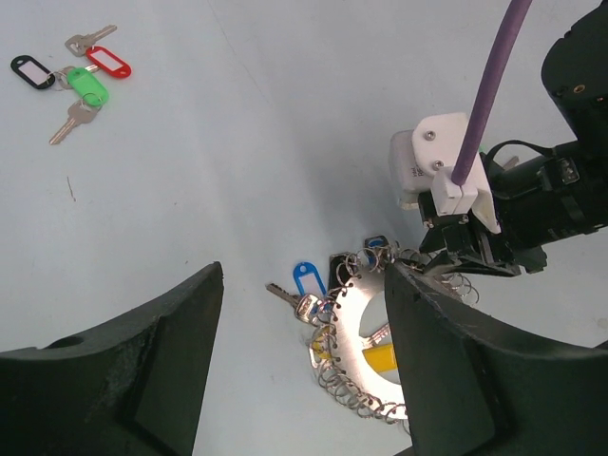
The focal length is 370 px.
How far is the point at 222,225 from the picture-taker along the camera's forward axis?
0.340 metres

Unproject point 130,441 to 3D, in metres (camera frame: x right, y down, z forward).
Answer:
(-0.037, 0.044, 0.076)

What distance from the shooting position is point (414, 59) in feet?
1.436

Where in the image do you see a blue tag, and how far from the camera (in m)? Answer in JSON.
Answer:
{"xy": [306, 279], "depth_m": 0.338}

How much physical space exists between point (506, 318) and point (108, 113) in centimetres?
43.4

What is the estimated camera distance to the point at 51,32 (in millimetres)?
370

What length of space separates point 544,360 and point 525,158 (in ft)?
1.436

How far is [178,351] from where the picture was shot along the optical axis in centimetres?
9.9

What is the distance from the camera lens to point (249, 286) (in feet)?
1.074

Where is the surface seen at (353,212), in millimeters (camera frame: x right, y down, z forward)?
(46, -18, 365)

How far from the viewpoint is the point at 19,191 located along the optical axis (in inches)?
12.57

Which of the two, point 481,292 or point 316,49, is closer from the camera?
point 481,292

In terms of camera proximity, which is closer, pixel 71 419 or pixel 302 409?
pixel 71 419

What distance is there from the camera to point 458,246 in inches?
9.33

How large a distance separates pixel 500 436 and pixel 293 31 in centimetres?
44.4

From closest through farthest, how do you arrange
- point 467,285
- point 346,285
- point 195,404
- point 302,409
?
point 195,404 < point 302,409 < point 346,285 < point 467,285

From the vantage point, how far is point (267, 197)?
0.355 m

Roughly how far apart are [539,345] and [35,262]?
356 millimetres
